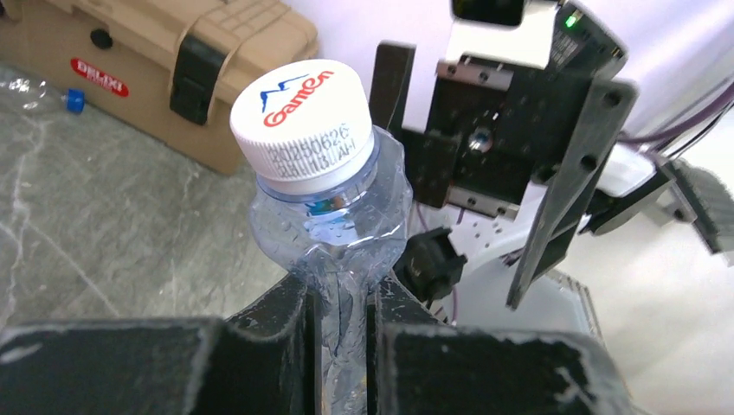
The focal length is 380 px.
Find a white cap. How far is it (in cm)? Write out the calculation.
Location: (299, 117)
Edge pixels: (246, 157), (365, 97)
Size in pixels = sqrt((365 - 246)^2 + (157 - 97)^2) = 133 px
True size: about 3.6 cm
Depth = focal length * true size / size in pixels = 380 * 3.6 / 133 = 10.3 cm
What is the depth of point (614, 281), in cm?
115.4
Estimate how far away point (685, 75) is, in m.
0.62
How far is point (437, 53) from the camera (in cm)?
63.3
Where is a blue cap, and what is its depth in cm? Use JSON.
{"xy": [74, 95], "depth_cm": 50.9}
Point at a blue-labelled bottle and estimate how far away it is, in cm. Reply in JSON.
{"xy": [330, 207], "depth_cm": 10.6}
